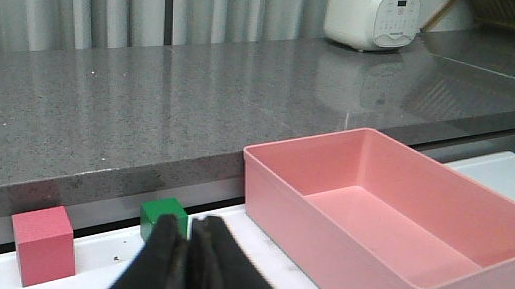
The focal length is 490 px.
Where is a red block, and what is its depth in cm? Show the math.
Pixel: (42, 231)
Opposite edges: (39, 210), (51, 279)
Size in the image = √((51 - 39)² + (279 - 210)²) = 70 px
Physical size ≈ 8.1 cm
Depth = focal length × physical size / size in the image = 490 × 8.1 / 70 = 56.7 cm
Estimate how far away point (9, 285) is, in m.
0.561
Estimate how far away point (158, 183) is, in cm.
66.4
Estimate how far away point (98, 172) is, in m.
0.621
